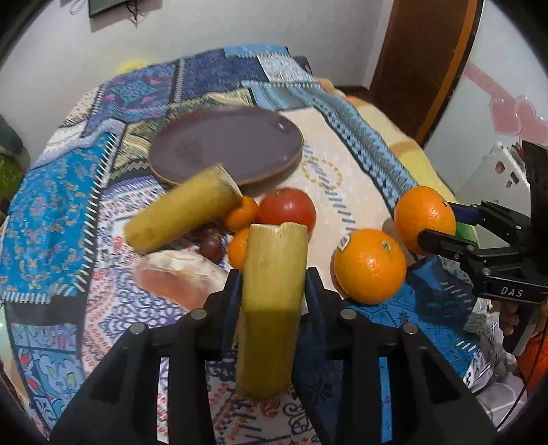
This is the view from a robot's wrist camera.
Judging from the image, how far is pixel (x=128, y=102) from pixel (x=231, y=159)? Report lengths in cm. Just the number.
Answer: 29.9
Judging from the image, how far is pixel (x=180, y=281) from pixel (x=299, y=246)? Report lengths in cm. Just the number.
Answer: 9.3
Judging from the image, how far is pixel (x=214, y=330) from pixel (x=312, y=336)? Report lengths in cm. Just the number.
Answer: 9.3
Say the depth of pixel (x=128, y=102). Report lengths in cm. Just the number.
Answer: 29.6
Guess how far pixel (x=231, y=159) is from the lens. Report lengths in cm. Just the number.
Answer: 23.6
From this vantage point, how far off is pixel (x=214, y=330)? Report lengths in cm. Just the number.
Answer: 7.1
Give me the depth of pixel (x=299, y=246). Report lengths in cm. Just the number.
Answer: 11.3
